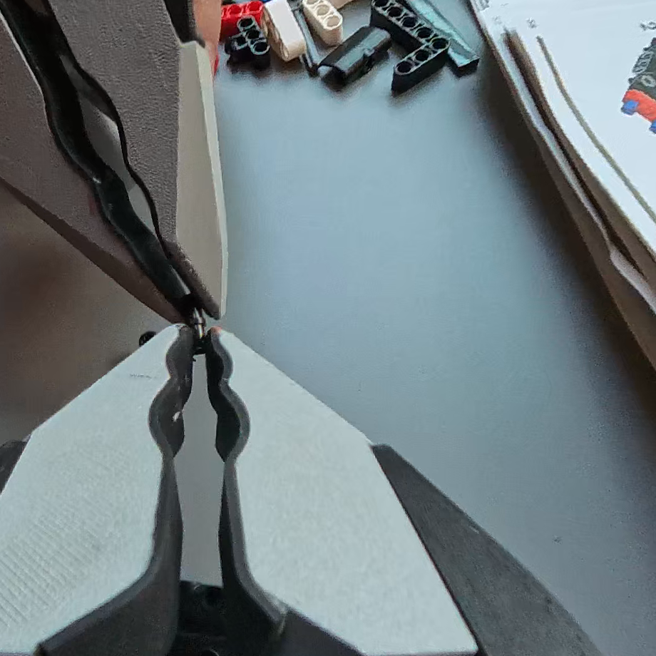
Operator: For this image, determine the depth of the spot at (16, 244). Tell me briefly.
Robot: The depth is 207 millimeters.
Operator: How far off is the spot at (543, 129) from whoever took this picture? Tell me briefly.
Robot: It's 209 millimeters away.
Operator: Could you estimate how far the spot at (280, 644) is from the camera? Tell me briefly.
Robot: Depth: 66 millimeters.
Operator: What's the depth to the spot at (474, 478)? Tell me briefly.
Robot: Maybe 171 millimeters.
Operator: Estimate how far from the lens the spot at (195, 223) is. Tell me briefly.
Robot: It's about 141 millimeters away.
